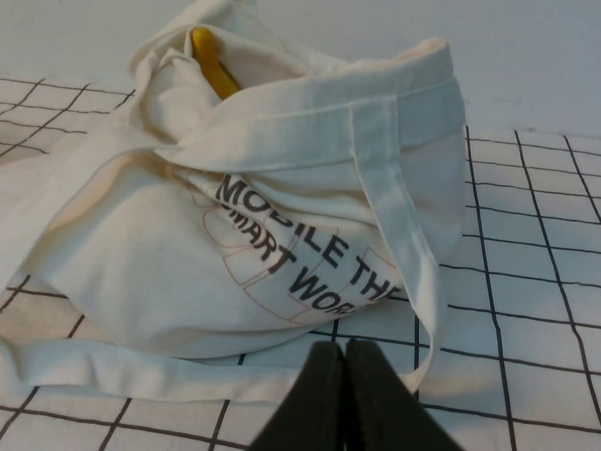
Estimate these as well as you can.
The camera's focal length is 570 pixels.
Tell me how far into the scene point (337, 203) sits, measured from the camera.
about 266 millimeters
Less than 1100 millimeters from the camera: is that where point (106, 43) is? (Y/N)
Y
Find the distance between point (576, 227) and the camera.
about 428 millimeters
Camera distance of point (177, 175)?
about 277 millimeters
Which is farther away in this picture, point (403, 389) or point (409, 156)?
point (409, 156)
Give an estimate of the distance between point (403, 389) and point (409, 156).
about 186 millimeters
